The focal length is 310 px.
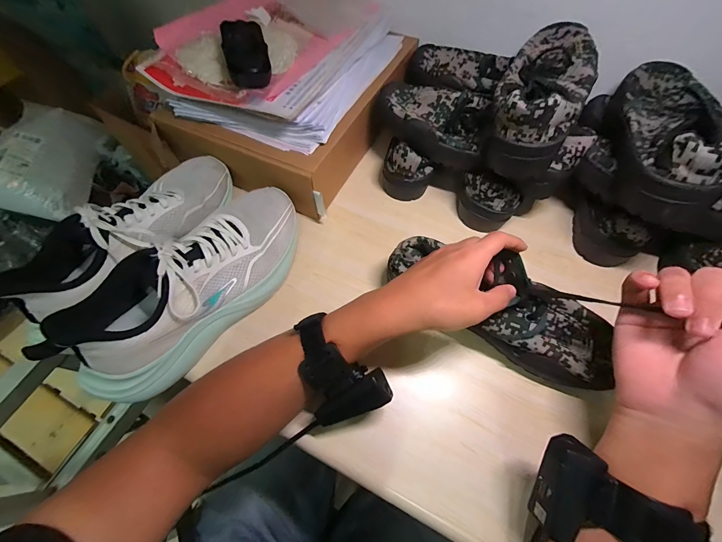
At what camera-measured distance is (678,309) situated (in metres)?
0.21

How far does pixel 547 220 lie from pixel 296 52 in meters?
0.43

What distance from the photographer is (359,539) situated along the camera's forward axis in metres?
0.45

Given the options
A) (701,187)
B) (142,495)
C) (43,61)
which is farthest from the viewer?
(43,61)

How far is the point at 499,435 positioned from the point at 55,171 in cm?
108.6

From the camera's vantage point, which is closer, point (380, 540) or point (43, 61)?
point (380, 540)

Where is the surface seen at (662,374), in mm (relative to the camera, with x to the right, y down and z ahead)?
(222, 77, 227)

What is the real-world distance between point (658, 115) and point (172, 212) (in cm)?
57.5

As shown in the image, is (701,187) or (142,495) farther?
(701,187)

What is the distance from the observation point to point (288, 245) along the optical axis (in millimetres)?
376

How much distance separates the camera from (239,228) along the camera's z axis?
36.0 cm

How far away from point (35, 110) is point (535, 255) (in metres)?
1.20

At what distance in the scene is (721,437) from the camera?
0.667 ft

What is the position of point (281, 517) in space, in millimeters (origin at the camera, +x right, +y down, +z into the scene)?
(-116, 362, 451)

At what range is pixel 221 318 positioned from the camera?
338mm

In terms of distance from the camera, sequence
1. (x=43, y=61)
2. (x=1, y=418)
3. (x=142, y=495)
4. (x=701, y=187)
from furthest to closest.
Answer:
(x=43, y=61), (x=1, y=418), (x=701, y=187), (x=142, y=495)

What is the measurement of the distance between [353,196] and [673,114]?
389mm

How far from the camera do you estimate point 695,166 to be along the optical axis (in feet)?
0.87

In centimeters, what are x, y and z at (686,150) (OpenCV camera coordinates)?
(27.9, -10.3, 26.3)

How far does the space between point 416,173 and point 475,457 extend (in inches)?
13.28

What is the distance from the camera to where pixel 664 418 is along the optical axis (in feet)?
0.72

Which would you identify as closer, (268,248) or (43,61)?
(268,248)

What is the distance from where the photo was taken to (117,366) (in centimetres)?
27.5
